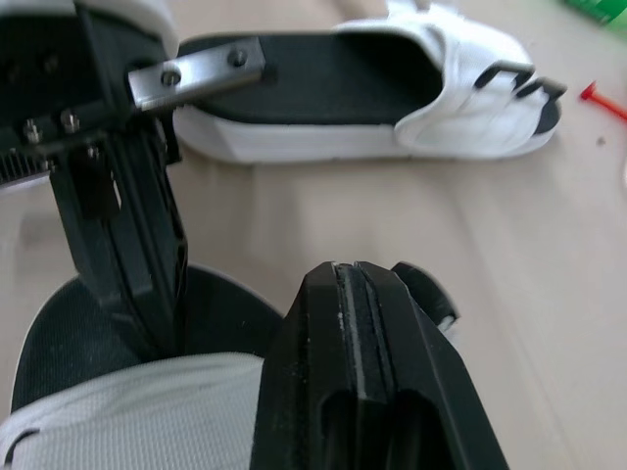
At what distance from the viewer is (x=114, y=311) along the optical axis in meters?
0.107

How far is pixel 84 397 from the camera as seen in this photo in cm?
10.5

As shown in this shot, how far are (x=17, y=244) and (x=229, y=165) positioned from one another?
3.92 inches

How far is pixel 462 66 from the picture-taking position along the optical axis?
0.185 meters

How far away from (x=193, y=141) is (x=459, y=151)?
0.515 ft

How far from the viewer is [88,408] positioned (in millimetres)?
103

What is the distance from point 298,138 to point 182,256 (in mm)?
101

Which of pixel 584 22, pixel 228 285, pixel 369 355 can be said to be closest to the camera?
pixel 369 355

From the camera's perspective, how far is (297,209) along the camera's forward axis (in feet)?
0.661

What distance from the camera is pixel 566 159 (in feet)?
0.925

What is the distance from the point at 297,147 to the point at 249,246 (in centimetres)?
5.8

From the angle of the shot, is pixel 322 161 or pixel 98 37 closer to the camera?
pixel 98 37

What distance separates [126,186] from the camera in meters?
0.113

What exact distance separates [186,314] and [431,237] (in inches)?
5.55

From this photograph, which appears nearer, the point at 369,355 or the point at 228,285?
the point at 369,355

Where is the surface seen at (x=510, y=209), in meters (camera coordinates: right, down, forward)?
(0.123, -0.017, 0.242)

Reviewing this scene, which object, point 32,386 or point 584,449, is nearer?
point 32,386

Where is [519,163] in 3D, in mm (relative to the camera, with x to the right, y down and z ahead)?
(141, -51, 265)

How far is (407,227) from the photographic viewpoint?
21.4 cm

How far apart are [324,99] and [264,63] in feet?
0.302

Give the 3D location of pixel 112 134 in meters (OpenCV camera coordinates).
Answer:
(-0.059, -0.029, 0.110)

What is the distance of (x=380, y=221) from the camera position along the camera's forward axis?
0.212 metres

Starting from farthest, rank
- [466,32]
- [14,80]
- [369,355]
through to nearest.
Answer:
[466,32] → [14,80] → [369,355]
